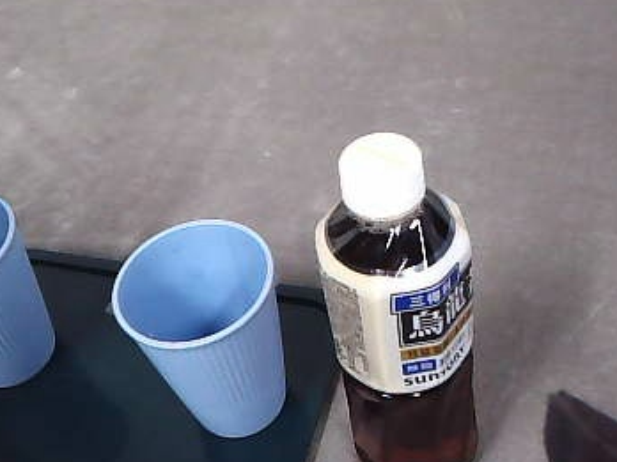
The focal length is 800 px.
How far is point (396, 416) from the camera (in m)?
0.364
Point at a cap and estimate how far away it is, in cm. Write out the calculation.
Position in the image: (378, 165)
Opposite edges: (377, 133), (386, 219)
Size in pixels = √((386 - 377)² + (219 - 133)²) = 86 px
Real size ≈ 3.3 cm
Distance = focal length × real size / size in pixels = 800 × 3.3 / 86 = 30.7 cm
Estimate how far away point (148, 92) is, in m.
0.705
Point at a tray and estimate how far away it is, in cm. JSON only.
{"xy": [94, 427], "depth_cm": 47.3}
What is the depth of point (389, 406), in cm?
35.9
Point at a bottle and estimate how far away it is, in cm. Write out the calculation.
Position in the image: (394, 245)
Opposite edges: (332, 324), (470, 301)
Size in pixels = √((470 - 332)² + (324 - 301)²) = 140 px
Real size ≈ 5.6 cm
Distance = focal length × real size / size in pixels = 800 × 5.6 / 140 = 32.0 cm
